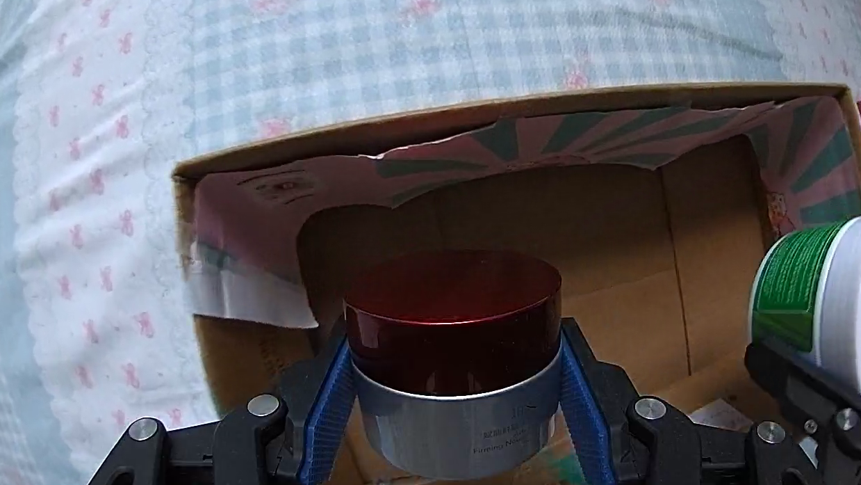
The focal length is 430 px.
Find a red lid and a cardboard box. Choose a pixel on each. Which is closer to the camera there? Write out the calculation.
Red lid: at (441, 320), depth ~ 8.7 cm
Cardboard box: at (657, 254), depth ~ 23.2 cm
Depths: 8.7 < 23.2
Closer to the camera: red lid
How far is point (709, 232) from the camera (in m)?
0.237
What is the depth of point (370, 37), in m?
0.220
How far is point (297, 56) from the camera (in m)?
0.215
